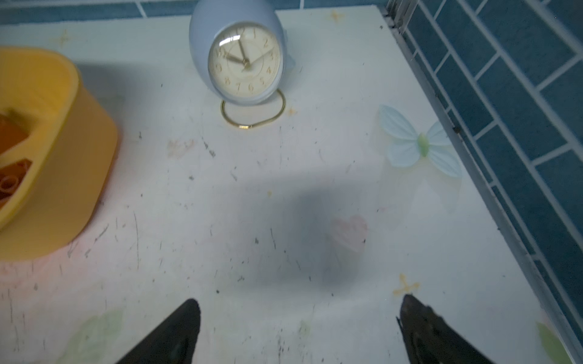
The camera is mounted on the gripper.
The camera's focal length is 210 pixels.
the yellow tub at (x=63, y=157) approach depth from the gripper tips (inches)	3
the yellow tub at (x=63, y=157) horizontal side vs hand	left
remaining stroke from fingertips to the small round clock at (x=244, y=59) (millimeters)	152
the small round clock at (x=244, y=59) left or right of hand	left
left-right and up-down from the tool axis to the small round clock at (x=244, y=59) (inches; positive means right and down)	[-2, -4]
